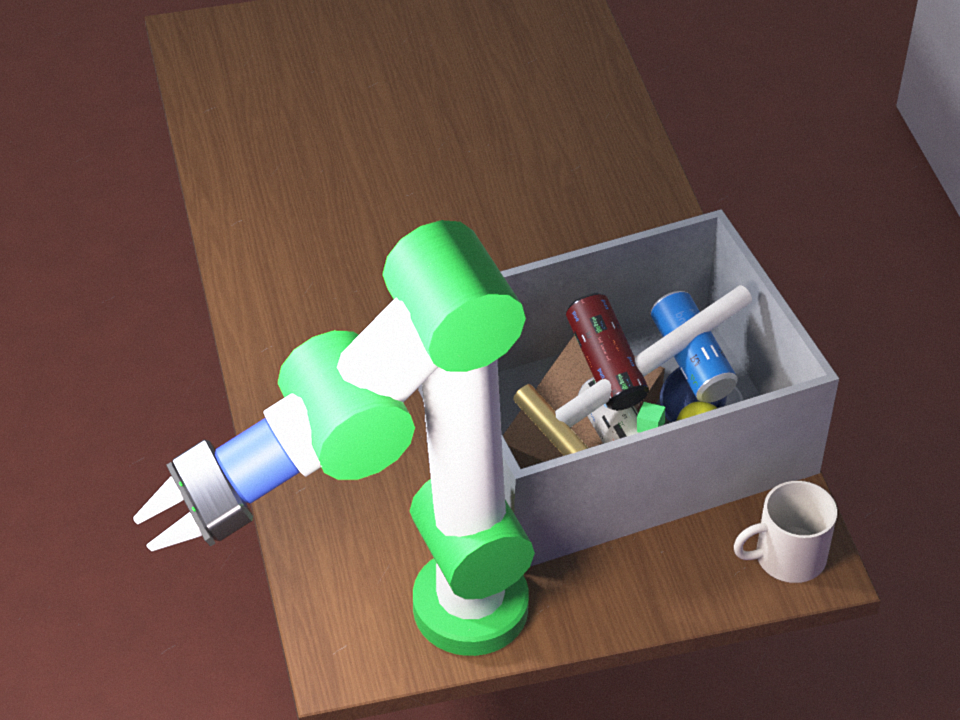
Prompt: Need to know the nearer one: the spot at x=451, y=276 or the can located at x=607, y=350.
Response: The spot at x=451, y=276

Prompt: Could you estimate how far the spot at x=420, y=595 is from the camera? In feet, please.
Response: 7.7 feet

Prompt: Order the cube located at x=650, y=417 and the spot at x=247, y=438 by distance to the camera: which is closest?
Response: The spot at x=247, y=438

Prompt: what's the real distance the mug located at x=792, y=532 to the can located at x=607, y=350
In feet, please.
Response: 1.0 feet

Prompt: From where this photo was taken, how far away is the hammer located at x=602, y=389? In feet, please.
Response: 7.9 feet

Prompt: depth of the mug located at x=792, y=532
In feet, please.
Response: 8.1 feet

